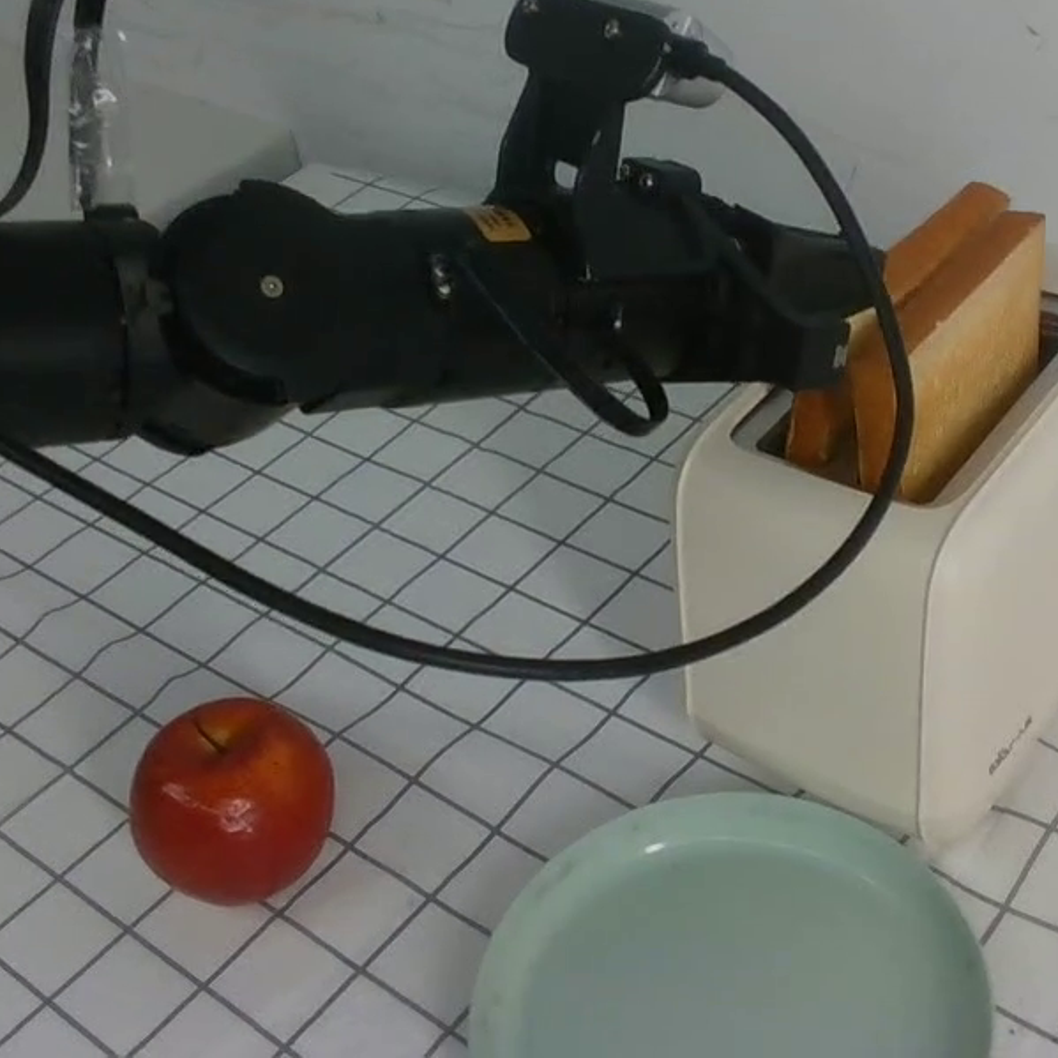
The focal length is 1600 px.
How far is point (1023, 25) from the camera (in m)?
0.800
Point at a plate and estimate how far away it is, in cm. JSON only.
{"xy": [733, 931], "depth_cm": 62.2}
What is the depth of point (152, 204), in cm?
112.8
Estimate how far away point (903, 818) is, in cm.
61.4
